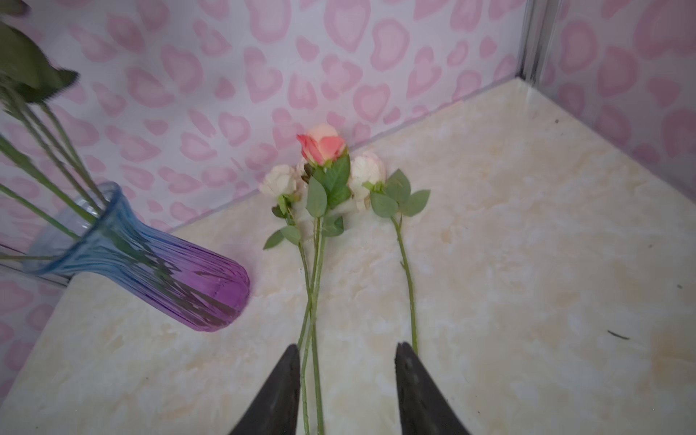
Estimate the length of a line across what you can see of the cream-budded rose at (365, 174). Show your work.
True size ≈ 7.2 cm
Edges: (353, 195), (377, 156)
Size in the image = √((377 - 353)² + (195 - 156)²) = 46 px
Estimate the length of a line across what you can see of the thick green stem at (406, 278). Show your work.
True size ≈ 15.8 cm
Edges: (397, 221), (417, 347)
Size in the image = √((417 - 397)² + (347 - 221)²) = 128 px
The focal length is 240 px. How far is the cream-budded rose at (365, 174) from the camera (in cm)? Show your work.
Depth = focal length × true size / size in the image = 240 × 7.2 / 46 = 37.6 cm
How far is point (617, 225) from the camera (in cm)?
27.2
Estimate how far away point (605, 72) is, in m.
0.355
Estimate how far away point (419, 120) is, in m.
0.498
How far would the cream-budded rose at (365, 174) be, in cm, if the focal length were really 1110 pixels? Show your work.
Depth = focal length × true size / size in the image = 1110 × 7.2 / 46 = 173.7 cm
